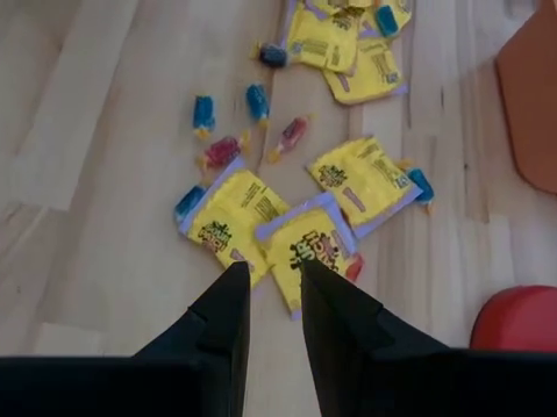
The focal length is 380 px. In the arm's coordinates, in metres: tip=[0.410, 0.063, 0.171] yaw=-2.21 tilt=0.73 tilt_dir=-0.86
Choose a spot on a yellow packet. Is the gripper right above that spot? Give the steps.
Yellow packet: at (355, 172)
Spot straight below the gripper: (197, 319)
Gap right in the picture ≈ 0.132 m
Gap up in the picture ≈ 0.126 m
Picture right, in the arm's axes = (cos(yaw), sin(yaw)) = (cos(-2.21), sin(-2.21)) = (-0.597, -0.803)
Picture up, in the arm's axes = (-sin(yaw), cos(yaw)) = (0.803, -0.597)
Move = gap right × picture right + gap up × picture up = 0.132 × (-0.597, -0.803) + 0.126 × (0.803, -0.597) = (0.022, -0.181) m
Goal = tip + move = (0.410, 0.063) + (0.022, -0.181) = (0.432, -0.118) m
Length of the move = √(0.022² + (-0.181)²) = 0.182 m
Lined up (within 0.02 m)? 0.182 ≥ 0.02, so no
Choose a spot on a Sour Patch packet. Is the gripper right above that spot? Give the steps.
Sour Patch packet: at (308, 234)
Spot straight below the gripper: (197, 319)
Gap right in the picture ≈ 0.083 m
Gap up in the picture ≈ 0.066 m
Picture right, in the arm's axes = (cos(yaw), sin(yaw)) = (cos(-2.21), sin(-2.21)) = (-0.597, -0.803)
Picture up, in the arm's axes = (-sin(yaw), cos(yaw)) = (0.803, -0.597)
Move = gap right × picture right + gap up × picture up = 0.083 × (-0.597, -0.803) + 0.066 × (0.803, -0.597) = (0.003, -0.106) m
Goal = tip + move = (0.410, 0.063) + (0.003, -0.106) = (0.413, -0.043) m
Length of the move = √(0.003² + (-0.106)²) = 0.106 m
Lined up (within 0.02 m)? 0.106 ≥ 0.02, so no
